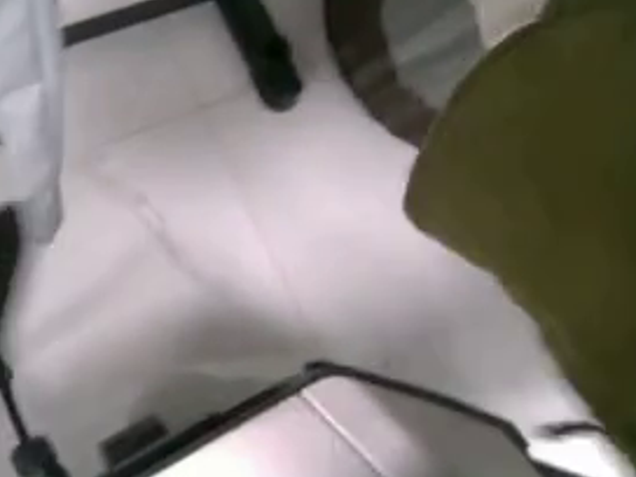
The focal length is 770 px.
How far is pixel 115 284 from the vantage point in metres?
0.68

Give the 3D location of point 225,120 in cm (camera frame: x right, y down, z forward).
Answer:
(-9.2, -11.7, 74.0)

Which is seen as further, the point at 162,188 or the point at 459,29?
the point at 162,188

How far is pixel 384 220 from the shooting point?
0.78m

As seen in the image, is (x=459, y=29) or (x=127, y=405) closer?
(x=459, y=29)

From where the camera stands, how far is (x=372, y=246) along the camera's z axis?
77.4cm

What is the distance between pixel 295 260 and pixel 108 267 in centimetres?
18.1

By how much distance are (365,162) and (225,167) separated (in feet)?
0.49

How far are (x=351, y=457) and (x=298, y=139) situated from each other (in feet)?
1.23

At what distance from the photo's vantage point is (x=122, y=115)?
0.71m

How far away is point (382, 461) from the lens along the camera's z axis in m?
0.48

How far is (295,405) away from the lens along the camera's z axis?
47.3 cm

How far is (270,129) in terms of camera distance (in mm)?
754

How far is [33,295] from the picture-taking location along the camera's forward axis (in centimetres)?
65.4

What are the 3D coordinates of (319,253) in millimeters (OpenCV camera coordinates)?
(0, 14, 752)

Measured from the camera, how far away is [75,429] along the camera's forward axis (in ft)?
2.11

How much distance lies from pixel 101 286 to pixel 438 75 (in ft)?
1.13

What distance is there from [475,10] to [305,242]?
31.4cm

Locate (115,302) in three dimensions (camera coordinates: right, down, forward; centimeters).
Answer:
(-18.5, 5.8, 67.4)

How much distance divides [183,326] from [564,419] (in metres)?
0.42
